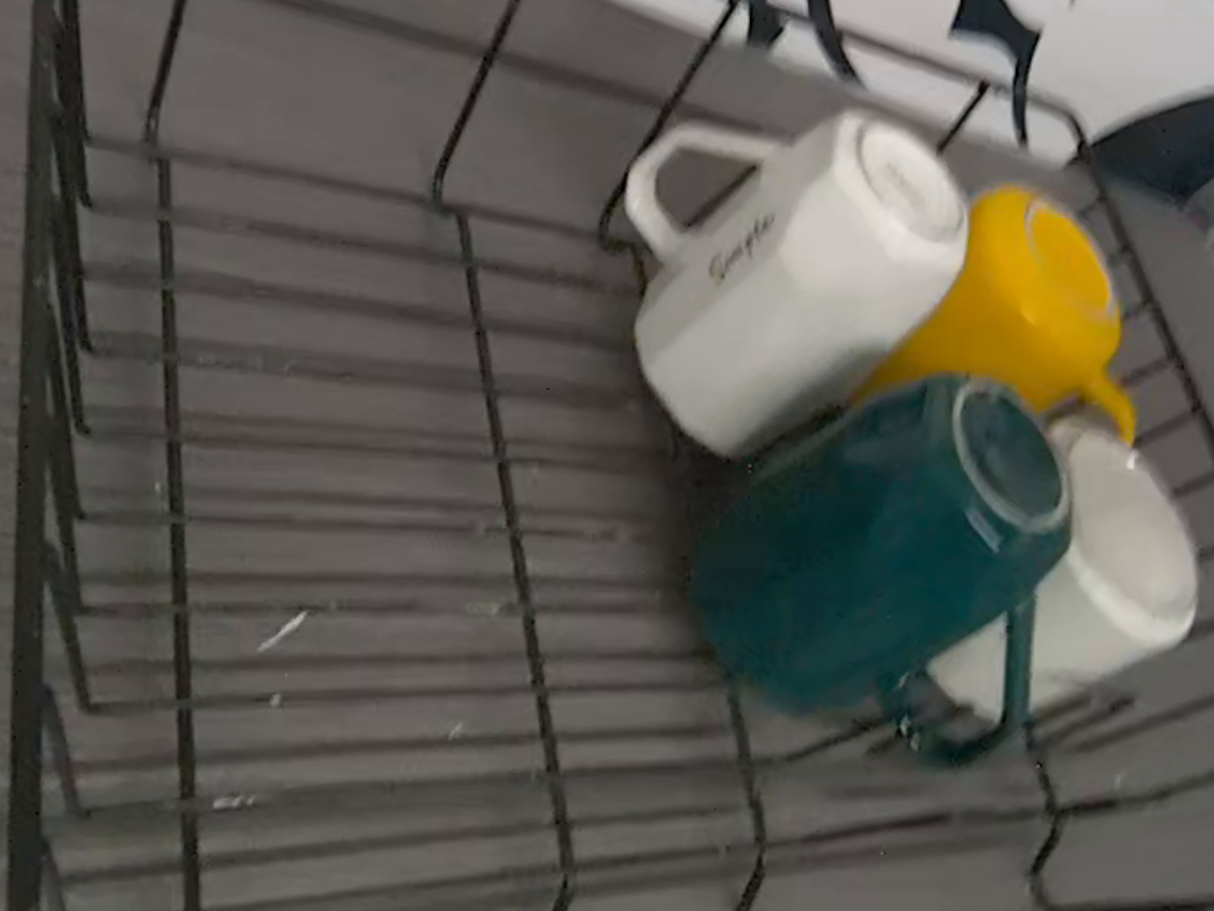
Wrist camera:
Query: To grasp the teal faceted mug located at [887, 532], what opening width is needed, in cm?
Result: 10.2
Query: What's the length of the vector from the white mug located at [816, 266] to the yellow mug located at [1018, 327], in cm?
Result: 9.7
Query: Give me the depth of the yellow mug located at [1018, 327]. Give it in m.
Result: 0.446
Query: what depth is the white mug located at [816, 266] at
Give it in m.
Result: 0.401
